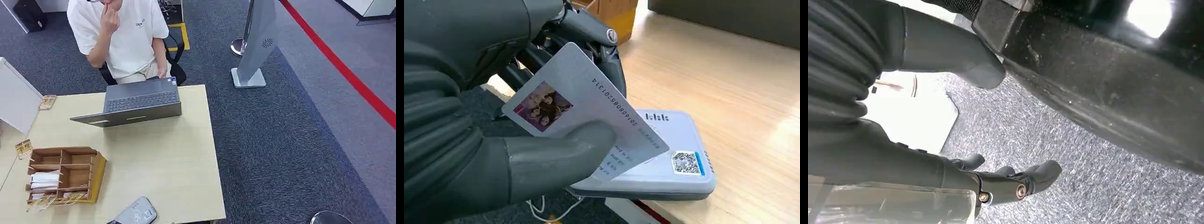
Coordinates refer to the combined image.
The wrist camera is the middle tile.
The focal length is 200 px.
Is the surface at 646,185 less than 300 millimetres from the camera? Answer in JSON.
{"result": true}
